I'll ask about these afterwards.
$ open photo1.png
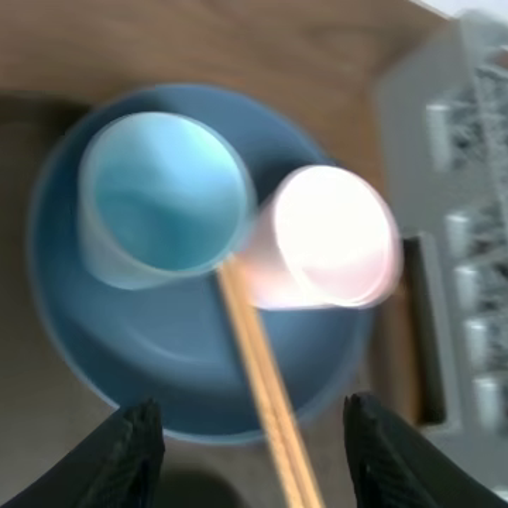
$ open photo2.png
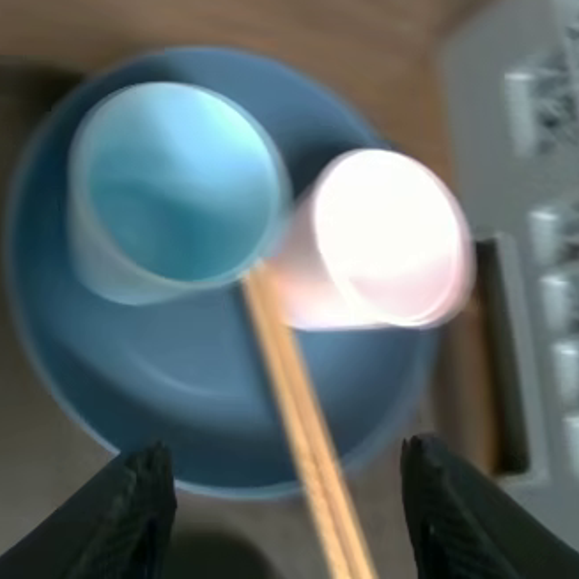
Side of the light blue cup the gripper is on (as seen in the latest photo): right
